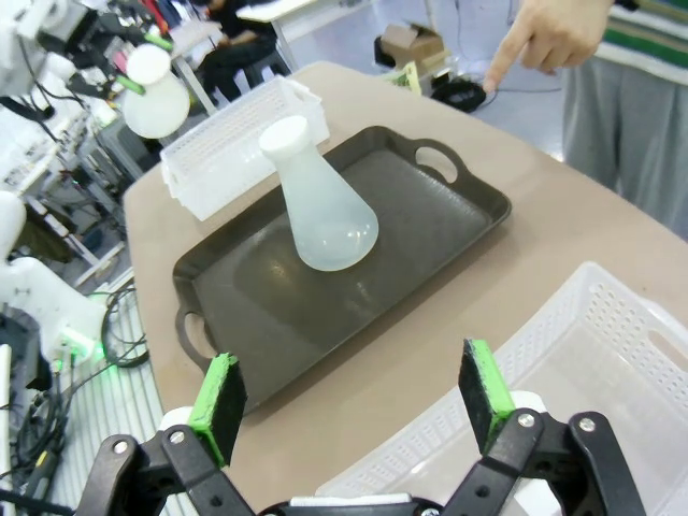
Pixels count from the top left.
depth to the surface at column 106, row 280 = 224.4 centimetres
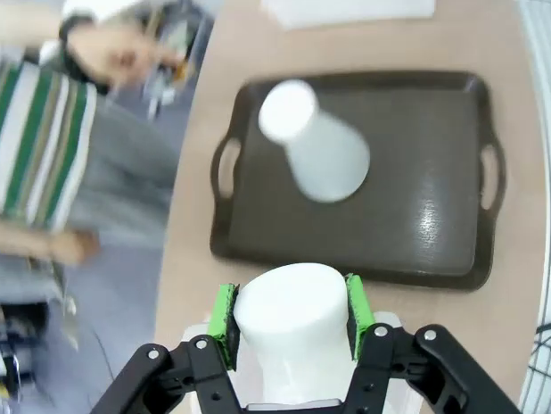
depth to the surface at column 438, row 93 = 39.8 centimetres
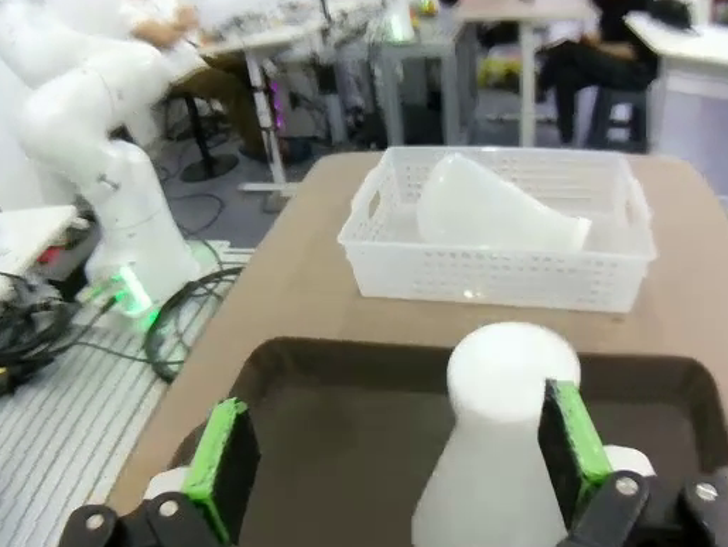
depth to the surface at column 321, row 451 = 37.4 centimetres
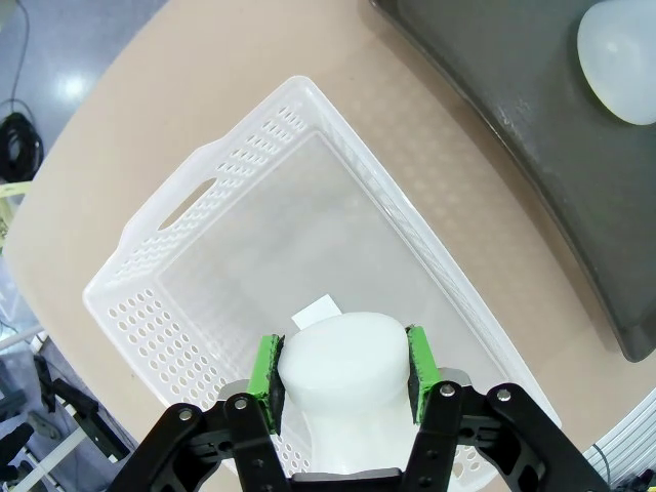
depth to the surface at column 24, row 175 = 122.7 centimetres
